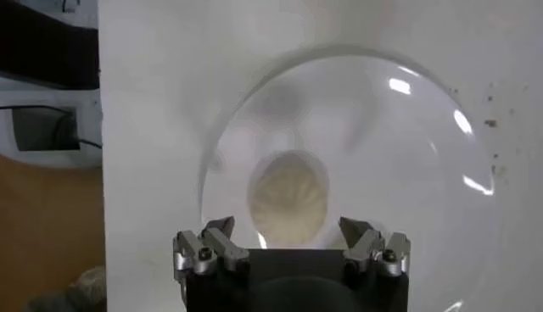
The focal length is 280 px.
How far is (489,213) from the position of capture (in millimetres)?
298

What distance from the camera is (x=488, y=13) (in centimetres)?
32.1

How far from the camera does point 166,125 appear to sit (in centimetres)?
29.6

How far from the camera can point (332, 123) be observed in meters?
0.30

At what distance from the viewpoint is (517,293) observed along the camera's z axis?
327mm

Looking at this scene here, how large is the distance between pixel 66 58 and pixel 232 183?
2.317ft

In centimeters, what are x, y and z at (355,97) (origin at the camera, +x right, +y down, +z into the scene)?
(8.6, -6.3, 29.7)

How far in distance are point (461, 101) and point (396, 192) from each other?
0.13 m

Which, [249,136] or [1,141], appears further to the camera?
[1,141]

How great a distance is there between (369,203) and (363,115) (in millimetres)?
98

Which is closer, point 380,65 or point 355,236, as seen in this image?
point 355,236

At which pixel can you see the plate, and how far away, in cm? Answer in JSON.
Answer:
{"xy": [458, 127], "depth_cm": 29.1}

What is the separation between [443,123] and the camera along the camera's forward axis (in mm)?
295

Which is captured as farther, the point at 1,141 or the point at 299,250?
the point at 1,141

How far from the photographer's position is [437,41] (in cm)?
31.7

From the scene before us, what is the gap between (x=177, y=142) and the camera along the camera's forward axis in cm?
29.7

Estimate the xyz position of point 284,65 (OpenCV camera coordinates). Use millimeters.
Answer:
(11, -100, 304)

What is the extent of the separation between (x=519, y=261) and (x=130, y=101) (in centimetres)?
48.1
